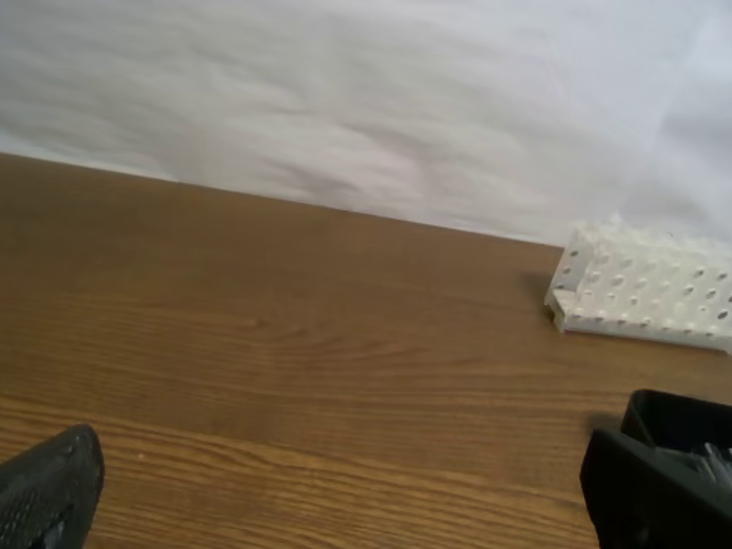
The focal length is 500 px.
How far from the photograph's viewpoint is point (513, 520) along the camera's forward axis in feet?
0.939

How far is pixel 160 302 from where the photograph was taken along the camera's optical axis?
1.328 ft

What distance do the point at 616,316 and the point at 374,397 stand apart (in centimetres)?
26.2

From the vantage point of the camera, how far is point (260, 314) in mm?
414

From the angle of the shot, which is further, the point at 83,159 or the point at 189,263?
the point at 83,159

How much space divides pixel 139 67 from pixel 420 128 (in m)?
0.334

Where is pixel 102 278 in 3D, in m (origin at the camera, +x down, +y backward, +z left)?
(0.003, -0.418, 0.230)

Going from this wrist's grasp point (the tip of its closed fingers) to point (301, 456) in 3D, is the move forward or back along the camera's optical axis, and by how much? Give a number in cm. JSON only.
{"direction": "forward", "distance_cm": 20.2}

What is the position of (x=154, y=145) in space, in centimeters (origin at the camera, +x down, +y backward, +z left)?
(-16.1, -60.4, 26.5)

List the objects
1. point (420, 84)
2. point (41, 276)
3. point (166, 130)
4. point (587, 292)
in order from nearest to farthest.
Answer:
1. point (41, 276)
2. point (587, 292)
3. point (420, 84)
4. point (166, 130)

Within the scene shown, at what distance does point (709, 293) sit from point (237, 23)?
541 millimetres

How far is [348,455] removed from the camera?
30.6cm

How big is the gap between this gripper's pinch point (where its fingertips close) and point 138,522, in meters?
0.207

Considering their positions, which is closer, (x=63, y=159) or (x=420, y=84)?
(x=420, y=84)

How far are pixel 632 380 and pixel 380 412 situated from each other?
9.07 inches

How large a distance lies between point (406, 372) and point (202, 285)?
7.74 inches

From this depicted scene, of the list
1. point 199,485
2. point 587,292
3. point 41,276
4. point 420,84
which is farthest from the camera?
point 420,84

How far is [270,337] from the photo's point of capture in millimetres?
390

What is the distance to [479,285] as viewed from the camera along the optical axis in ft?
1.709

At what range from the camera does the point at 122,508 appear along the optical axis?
250 mm

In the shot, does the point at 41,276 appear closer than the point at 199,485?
No

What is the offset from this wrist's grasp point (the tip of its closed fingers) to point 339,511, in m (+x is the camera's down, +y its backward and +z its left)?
(0.095, -0.175, 0.010)

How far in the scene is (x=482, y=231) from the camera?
2.108 feet

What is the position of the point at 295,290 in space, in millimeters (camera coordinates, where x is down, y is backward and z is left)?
(15, -453, 66)

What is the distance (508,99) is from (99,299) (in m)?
0.467

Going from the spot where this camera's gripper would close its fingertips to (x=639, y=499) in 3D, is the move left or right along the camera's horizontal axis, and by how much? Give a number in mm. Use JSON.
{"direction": "right", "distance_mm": 48}

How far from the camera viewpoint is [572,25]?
1.719 feet
